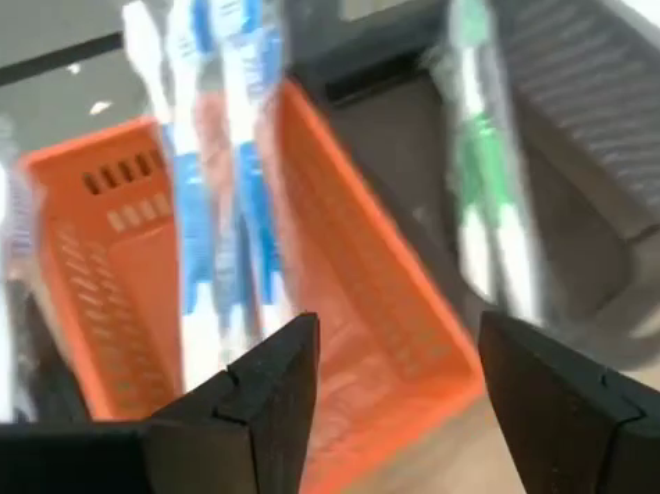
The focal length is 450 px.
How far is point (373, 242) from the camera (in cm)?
17.5
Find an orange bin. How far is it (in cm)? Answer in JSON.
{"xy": [399, 360], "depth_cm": 19.4}
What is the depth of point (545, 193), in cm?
25.7
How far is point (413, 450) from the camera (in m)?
0.190
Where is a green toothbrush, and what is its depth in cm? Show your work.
Position in the image: (498, 242)
Edge pixels: (455, 163), (520, 157)
Apparent span = √((520 - 455)² + (163 - 157)²) = 65 px
Actual span ≈ 3.1 cm
Distance from the camera = focal length × actual span / apparent span = 450 × 3.1 / 65 = 21.5 cm
